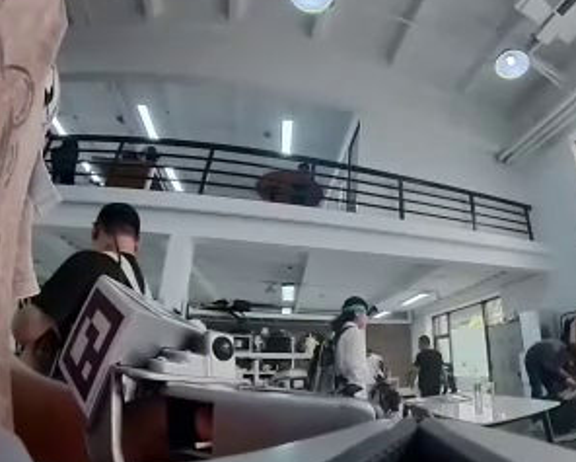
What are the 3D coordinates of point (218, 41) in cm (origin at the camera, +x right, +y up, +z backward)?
(-117.6, 269.9, -426.6)

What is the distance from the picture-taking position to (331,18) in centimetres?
381.9

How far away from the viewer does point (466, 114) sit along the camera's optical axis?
3.970m

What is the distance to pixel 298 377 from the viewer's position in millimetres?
2713

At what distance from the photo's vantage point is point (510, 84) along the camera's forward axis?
350.1cm

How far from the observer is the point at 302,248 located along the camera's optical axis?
10.230 feet

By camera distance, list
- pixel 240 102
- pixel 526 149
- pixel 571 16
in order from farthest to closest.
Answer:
pixel 240 102, pixel 526 149, pixel 571 16

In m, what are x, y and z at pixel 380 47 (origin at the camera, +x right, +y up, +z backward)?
(1.152, 2.786, -3.993)

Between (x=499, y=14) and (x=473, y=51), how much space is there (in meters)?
0.668

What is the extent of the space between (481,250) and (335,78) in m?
3.159

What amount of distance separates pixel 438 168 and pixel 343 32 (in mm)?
2454

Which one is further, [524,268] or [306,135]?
[306,135]

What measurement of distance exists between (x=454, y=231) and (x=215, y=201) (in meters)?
2.649

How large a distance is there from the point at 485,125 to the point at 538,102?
0.947 m

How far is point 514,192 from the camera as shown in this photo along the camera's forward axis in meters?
3.551

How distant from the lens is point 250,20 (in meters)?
4.192

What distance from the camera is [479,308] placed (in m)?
4.251

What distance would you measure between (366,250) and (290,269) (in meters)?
1.350

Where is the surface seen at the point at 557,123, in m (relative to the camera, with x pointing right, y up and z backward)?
(3.524, 1.697, -2.824)

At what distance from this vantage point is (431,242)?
303.3 cm

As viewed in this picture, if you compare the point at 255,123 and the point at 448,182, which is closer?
the point at 448,182

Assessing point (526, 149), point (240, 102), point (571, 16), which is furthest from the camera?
point (240, 102)
